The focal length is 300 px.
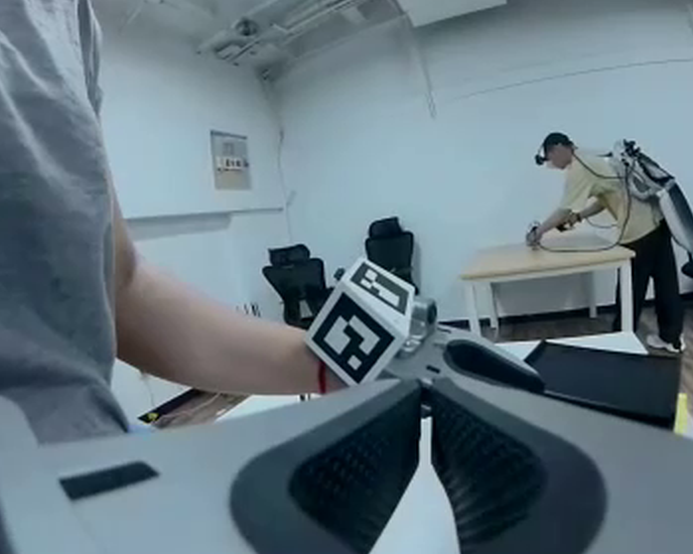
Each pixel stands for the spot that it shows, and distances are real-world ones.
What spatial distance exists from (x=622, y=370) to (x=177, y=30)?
3.369 meters

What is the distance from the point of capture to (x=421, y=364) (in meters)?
0.221

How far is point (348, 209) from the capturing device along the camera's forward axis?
2897mm

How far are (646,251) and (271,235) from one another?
3.136m

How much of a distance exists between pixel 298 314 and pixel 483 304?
159.4 cm

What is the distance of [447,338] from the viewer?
258mm

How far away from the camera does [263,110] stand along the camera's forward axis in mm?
2949

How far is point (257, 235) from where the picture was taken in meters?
2.957

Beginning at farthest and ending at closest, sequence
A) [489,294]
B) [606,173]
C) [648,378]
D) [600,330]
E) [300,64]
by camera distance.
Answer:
[300,64] → [489,294] → [600,330] → [606,173] → [648,378]

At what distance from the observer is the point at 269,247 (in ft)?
10.087

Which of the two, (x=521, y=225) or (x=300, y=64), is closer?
(x=521, y=225)

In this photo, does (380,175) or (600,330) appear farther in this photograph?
(380,175)

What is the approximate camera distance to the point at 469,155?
2229 mm

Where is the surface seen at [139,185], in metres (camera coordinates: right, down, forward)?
(-1.516, -0.596, 1.995)

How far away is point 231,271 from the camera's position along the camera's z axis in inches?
106.73

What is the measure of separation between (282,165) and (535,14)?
9.548 ft

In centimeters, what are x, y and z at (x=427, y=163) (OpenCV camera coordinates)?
(68.9, -98.8, 242.2)
